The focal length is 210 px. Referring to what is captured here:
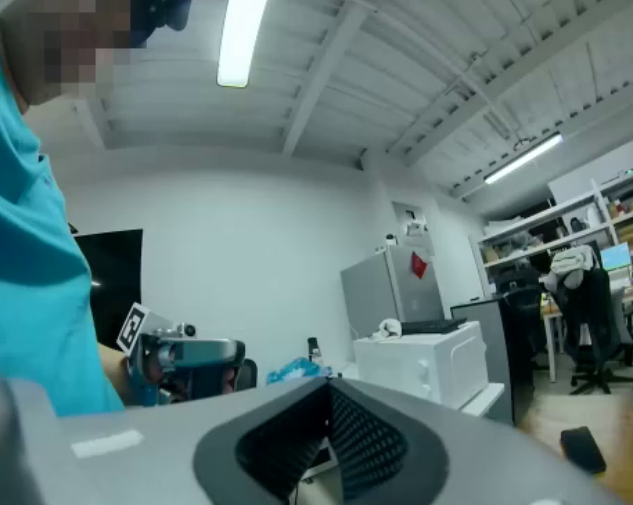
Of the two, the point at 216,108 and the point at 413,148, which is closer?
the point at 216,108

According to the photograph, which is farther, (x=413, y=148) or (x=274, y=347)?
(x=413, y=148)

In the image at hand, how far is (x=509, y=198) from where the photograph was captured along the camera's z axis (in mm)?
2876

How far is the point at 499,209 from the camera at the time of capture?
326.3 cm

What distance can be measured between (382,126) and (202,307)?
2549mm

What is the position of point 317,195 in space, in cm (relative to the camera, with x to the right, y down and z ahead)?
(1.1, -59.1, 214.9)

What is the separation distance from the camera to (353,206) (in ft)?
7.463

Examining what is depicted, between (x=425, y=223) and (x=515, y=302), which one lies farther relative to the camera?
(x=425, y=223)

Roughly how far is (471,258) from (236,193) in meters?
3.531

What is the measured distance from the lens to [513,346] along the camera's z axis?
0.962m

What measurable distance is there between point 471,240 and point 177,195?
410.7 cm

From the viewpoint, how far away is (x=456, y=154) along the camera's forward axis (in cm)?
258.6

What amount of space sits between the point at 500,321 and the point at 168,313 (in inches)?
89.91

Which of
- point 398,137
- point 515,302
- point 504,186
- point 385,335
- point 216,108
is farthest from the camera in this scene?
point 504,186

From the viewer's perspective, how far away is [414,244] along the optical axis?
7.034 ft

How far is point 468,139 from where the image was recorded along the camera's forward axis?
2.285 metres

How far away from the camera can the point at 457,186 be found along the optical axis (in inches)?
132.62

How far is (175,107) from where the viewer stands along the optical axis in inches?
61.90

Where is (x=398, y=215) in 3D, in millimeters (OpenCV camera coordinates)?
(889, -423, 2183)

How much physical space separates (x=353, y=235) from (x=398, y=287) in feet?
3.054

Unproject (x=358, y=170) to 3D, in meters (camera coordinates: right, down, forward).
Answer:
(0.508, -1.033, 2.523)

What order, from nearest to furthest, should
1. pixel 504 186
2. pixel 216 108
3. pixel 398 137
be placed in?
1. pixel 216 108
2. pixel 398 137
3. pixel 504 186

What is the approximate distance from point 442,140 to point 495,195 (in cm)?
206.6
